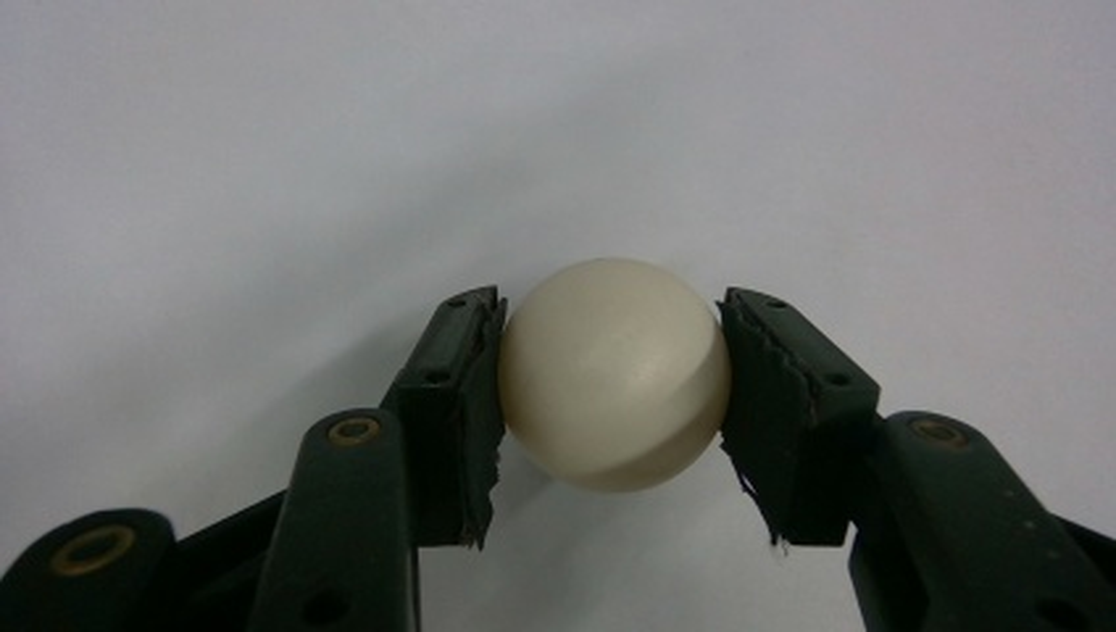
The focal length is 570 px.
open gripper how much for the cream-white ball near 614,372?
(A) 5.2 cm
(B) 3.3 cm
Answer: B
